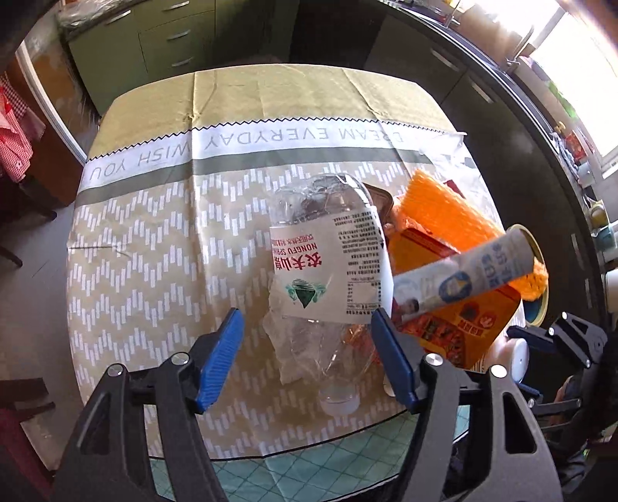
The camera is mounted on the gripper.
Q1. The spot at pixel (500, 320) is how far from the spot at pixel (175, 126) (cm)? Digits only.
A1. 37.1

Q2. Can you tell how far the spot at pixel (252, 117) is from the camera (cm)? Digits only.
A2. 24.6

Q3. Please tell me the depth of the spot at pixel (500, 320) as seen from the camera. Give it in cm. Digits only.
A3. 12.0

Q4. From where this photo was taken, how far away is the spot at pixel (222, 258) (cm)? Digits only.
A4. 19.4

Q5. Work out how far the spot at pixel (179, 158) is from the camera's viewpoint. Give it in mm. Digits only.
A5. 215

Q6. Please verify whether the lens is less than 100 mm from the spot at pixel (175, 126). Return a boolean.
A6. False

